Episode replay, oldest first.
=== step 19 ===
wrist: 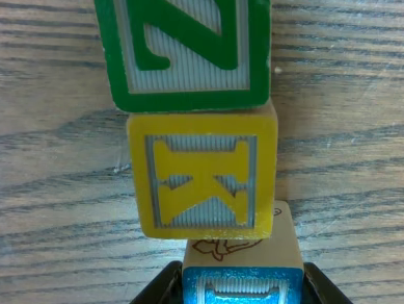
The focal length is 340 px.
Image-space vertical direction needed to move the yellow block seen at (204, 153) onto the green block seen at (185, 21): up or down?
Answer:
up
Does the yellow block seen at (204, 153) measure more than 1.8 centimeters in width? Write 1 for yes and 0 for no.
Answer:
1
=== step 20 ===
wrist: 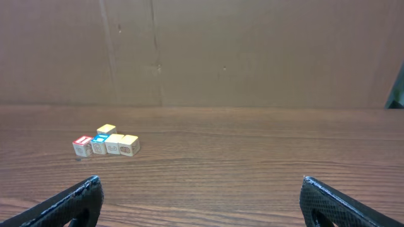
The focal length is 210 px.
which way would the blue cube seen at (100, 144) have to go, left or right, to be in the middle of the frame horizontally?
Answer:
right
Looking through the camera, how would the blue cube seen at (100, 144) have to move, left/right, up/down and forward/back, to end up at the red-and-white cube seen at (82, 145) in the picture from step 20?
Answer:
left 3.1 centimeters, down 0.0 centimeters, back 0.7 centimeters
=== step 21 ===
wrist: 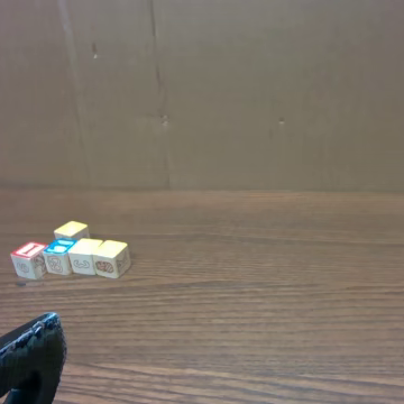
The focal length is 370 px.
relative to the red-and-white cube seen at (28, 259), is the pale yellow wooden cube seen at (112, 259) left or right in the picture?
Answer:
right
